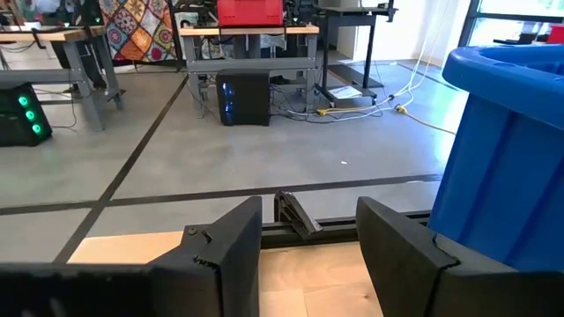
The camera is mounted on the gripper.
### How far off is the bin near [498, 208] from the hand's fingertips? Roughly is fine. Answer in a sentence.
Distance is 12 cm.

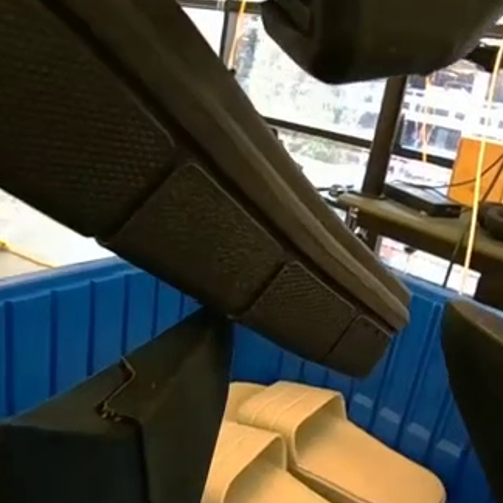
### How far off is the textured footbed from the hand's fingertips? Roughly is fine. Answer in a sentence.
Distance is 8 cm.

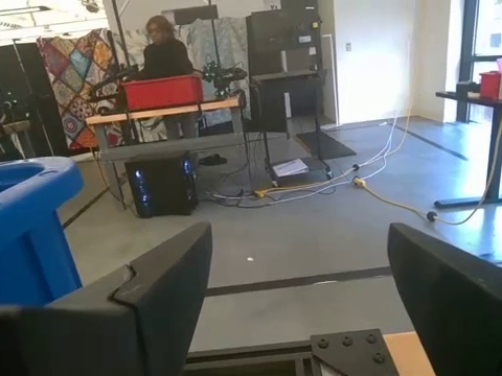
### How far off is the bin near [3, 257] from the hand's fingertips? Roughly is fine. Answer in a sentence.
Distance is 15 cm.

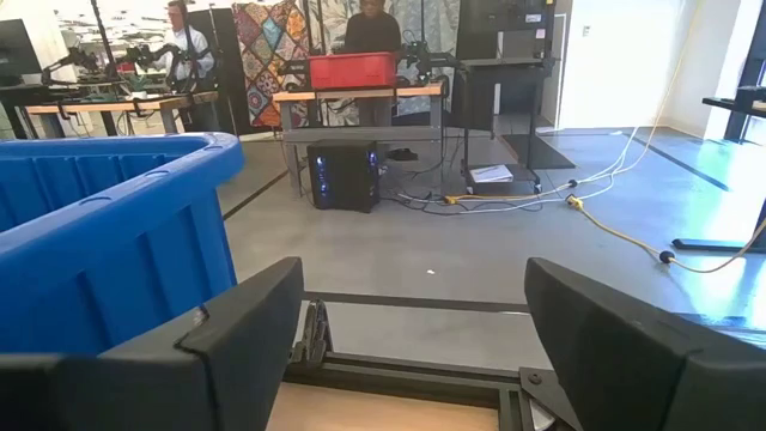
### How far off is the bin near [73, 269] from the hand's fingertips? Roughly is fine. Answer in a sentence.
Distance is 11 cm.

